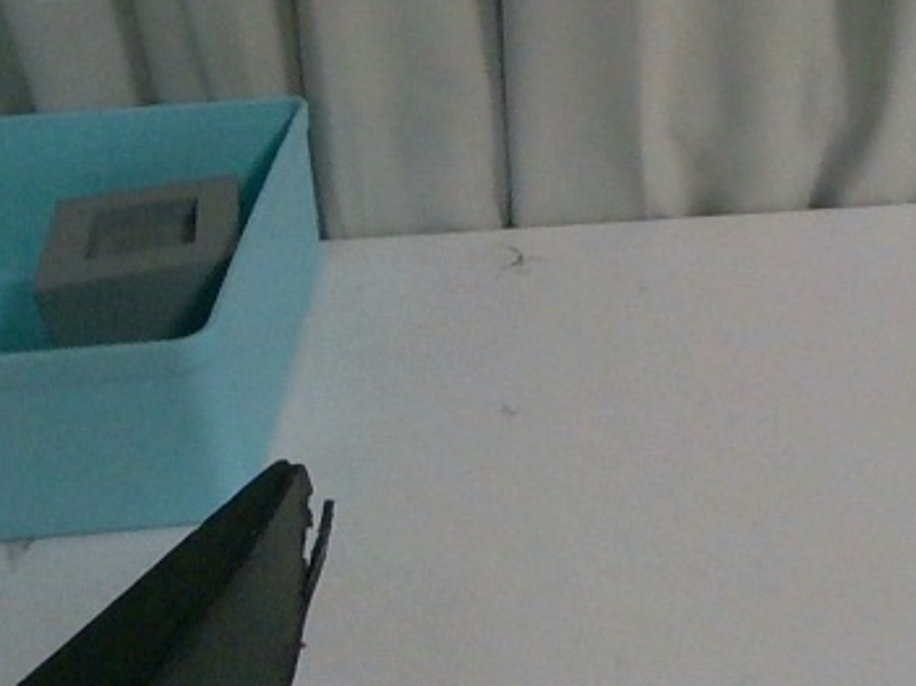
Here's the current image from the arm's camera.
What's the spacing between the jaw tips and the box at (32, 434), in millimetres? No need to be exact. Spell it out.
three hundred ninety-three millimetres

